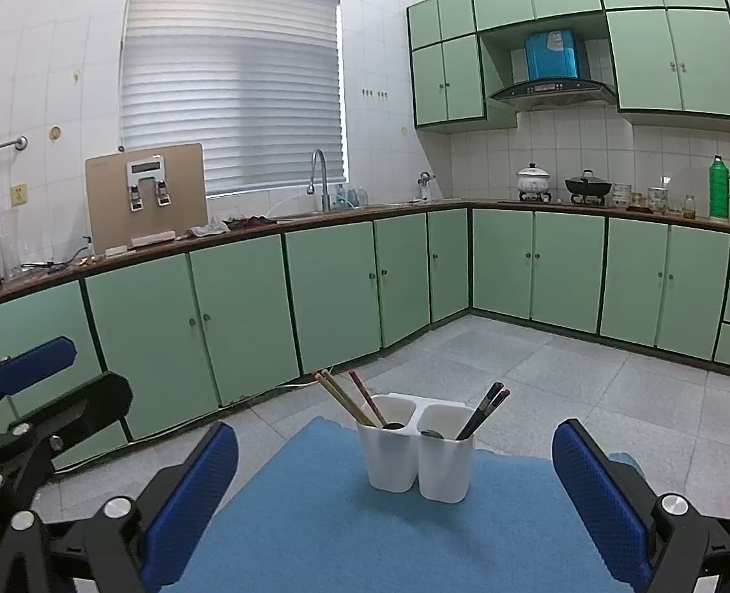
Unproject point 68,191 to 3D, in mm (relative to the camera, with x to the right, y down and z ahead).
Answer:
(-1397, -499, 1401)

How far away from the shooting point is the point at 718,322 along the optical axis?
4.560 ft

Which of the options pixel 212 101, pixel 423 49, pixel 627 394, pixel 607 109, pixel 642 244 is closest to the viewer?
pixel 627 394

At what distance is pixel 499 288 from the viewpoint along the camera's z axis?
2478 millimetres

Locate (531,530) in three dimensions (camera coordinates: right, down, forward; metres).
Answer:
(0.200, 0.287, 0.385)

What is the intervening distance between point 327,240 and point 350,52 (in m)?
1.503

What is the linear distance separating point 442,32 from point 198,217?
2.171 m

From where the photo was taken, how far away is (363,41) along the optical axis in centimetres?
235.4

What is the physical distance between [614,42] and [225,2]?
220.8 centimetres

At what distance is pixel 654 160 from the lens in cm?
188.8

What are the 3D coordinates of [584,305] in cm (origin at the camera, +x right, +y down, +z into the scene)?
(127.1, 4.4, 202.4)

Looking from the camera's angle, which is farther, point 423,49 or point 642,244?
point 423,49

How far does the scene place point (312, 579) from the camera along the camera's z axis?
354 mm

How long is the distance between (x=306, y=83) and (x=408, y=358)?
5.812 feet

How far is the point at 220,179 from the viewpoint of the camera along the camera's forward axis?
1.960 m

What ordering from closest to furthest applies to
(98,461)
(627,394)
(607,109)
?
(98,461)
(627,394)
(607,109)

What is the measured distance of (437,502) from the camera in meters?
0.464

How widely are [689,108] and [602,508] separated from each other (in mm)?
2275

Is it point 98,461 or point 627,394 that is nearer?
point 98,461

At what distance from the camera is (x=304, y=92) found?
217.4 centimetres

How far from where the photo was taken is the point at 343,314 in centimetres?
192.1

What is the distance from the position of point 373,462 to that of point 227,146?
1.955 meters

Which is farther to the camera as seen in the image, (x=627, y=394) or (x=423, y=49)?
(x=423, y=49)
